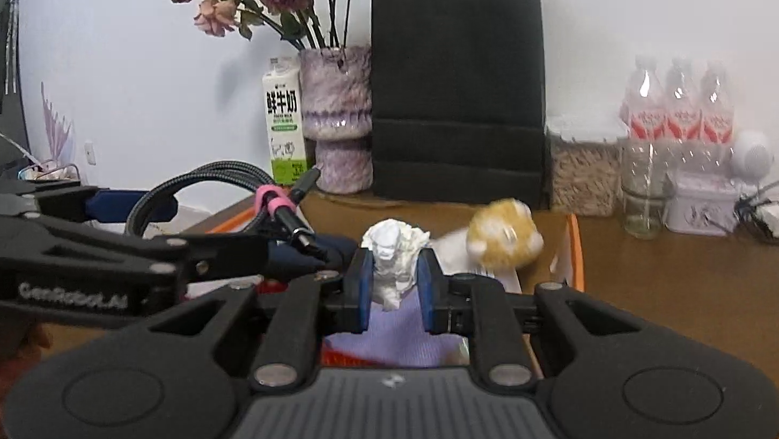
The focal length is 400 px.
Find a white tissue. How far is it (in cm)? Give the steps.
Pixel: (395, 244)
Opposite edges: (375, 301), (402, 222)
Size in pixels = sqrt((402 - 375)**2 + (301 - 222)**2) = 83 px
Actual size ~ 3.3 cm
Distance from the camera = focal length * actual size / size in pixels = 400 * 3.3 / 83 = 15.9 cm
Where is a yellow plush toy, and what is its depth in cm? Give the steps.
Pixel: (502, 239)
Opposite edges: (488, 206), (515, 268)
Size in pixels = sqrt((515 - 488)**2 + (268 - 206)**2) = 68 px
Actual size ~ 5.5 cm
Distance from the camera = focal length * actual size / size in pixels = 400 * 5.5 / 68 = 32.4 cm
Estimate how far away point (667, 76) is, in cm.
49.9
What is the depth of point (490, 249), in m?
0.297
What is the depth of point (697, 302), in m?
0.294
